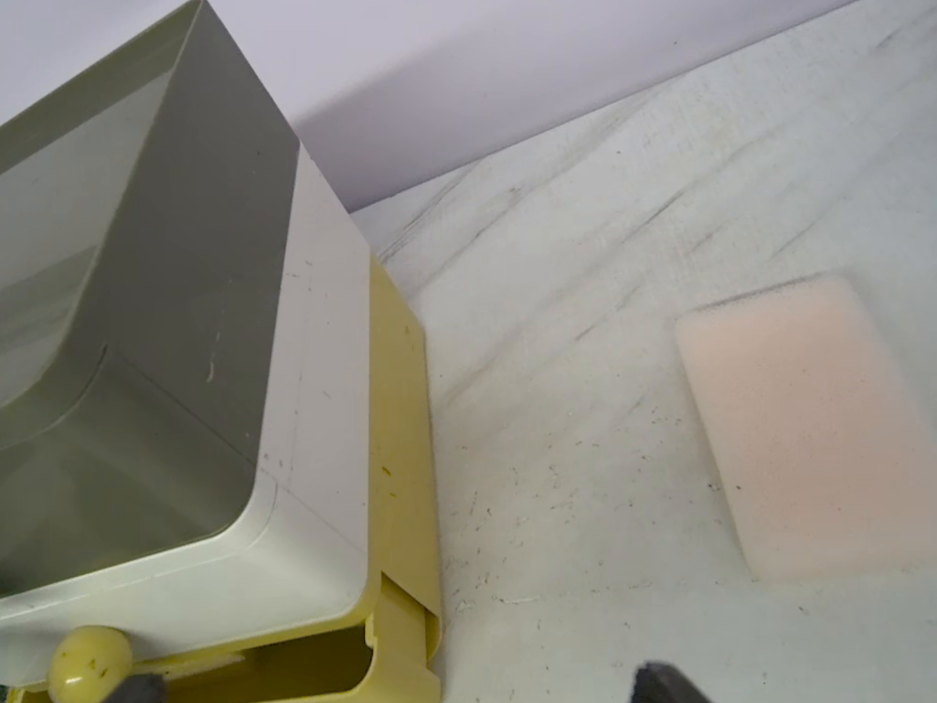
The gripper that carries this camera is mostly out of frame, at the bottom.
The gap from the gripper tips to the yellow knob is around 17.1 cm.
